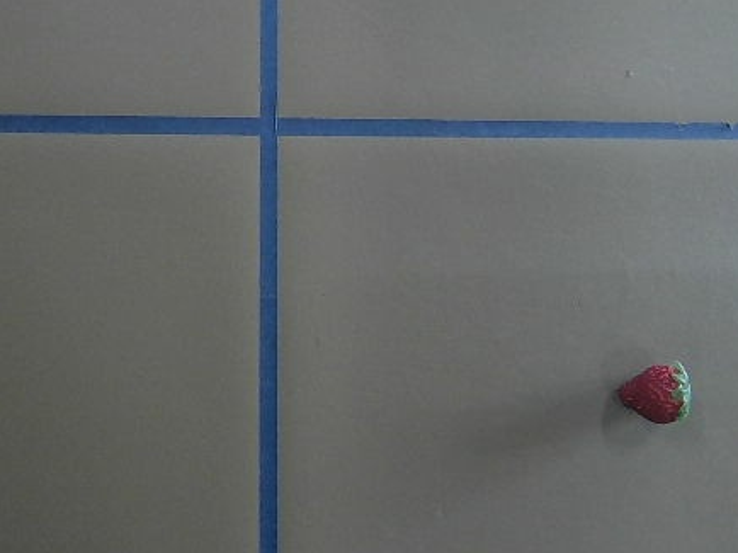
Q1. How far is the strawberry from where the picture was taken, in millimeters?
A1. 419 millimetres

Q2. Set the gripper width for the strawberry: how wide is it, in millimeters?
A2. 37 millimetres

